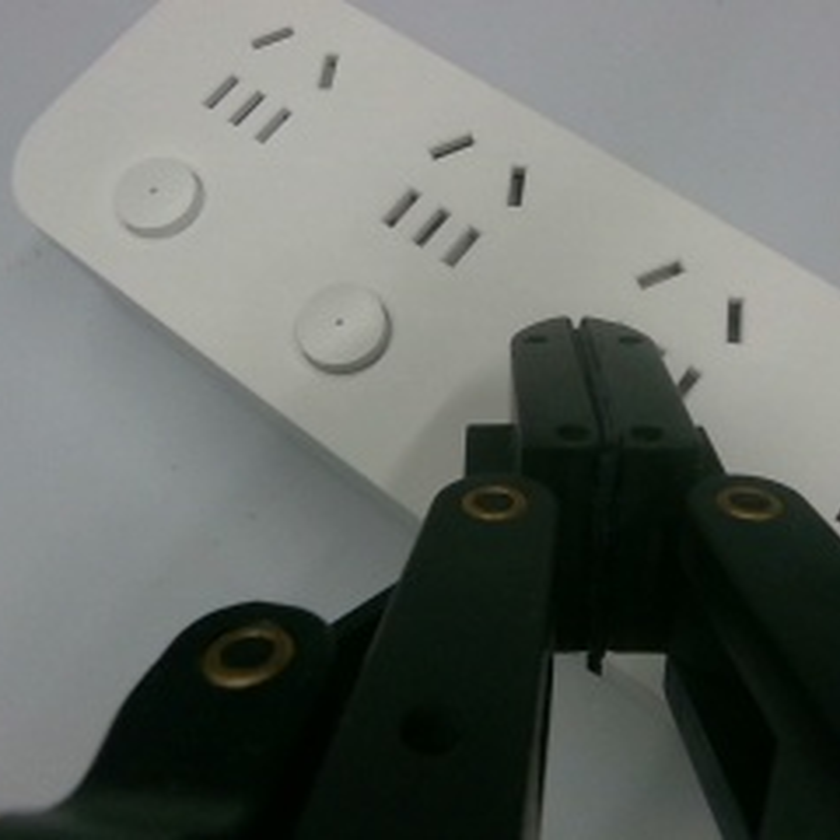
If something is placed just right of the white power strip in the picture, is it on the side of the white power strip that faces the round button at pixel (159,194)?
No
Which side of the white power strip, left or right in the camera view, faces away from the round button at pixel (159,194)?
Right
